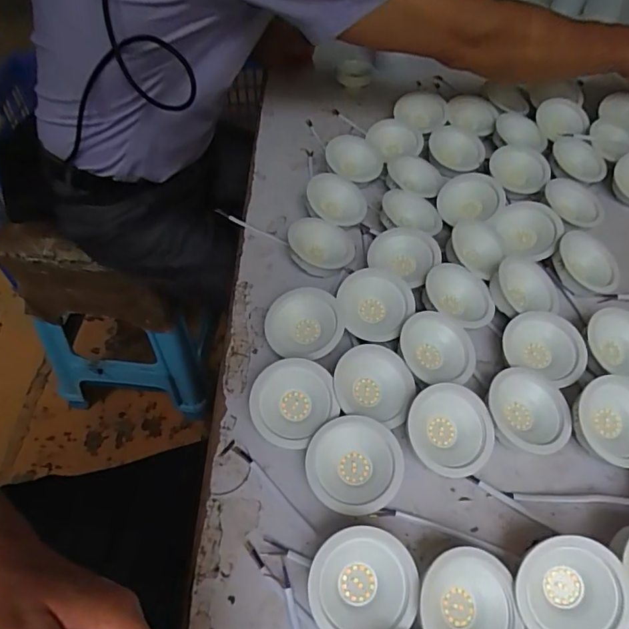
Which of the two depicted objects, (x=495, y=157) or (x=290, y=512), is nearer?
(x=290, y=512)

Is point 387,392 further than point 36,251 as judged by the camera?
No

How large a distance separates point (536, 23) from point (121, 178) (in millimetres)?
569

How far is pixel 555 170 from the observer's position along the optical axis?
659mm

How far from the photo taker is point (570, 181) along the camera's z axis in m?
0.627

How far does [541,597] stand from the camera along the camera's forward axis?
33.4 centimetres

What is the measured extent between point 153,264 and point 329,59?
429 millimetres

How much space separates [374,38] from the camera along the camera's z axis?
59.0 cm

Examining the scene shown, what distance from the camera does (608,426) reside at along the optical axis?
1.411ft

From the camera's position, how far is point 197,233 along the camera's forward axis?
826 millimetres

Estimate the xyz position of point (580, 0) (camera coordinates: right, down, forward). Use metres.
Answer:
(0.544, -0.642, 1.068)

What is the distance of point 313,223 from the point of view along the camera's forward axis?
1.832ft

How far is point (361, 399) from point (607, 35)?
1.808 feet

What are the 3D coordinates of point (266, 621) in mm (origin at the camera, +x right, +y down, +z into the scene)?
(-33, 209, 341)

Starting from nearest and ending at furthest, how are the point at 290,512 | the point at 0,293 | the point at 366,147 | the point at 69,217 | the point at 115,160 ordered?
the point at 290,512 → the point at 366,147 → the point at 115,160 → the point at 69,217 → the point at 0,293

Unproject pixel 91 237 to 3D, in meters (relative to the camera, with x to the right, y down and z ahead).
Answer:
(-0.359, -0.123, 0.816)

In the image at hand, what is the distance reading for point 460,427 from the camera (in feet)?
1.373

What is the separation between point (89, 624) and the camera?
0.697 feet

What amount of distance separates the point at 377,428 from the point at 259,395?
100mm

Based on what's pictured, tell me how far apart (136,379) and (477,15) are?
3.210 ft

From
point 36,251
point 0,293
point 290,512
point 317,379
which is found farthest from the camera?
point 0,293

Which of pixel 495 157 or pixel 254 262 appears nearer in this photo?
pixel 254 262

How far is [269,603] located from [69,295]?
0.829m
